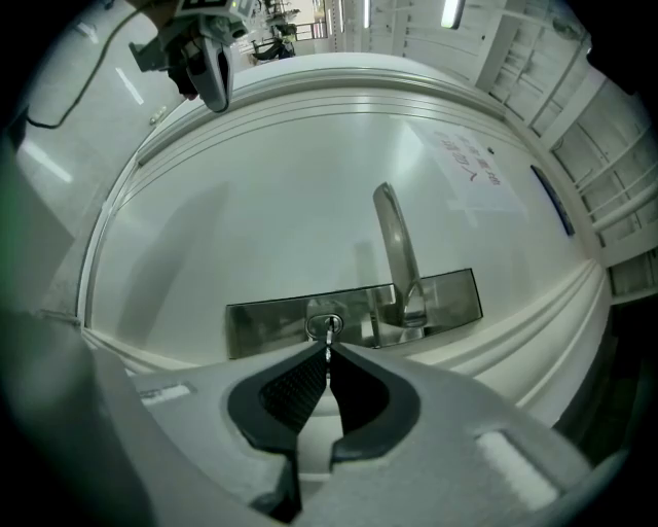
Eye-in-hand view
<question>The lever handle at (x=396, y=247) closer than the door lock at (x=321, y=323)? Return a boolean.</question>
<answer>true</answer>
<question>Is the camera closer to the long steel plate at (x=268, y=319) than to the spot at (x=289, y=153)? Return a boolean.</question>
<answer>true</answer>
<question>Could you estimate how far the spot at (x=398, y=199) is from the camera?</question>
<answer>~21.2 cm</answer>
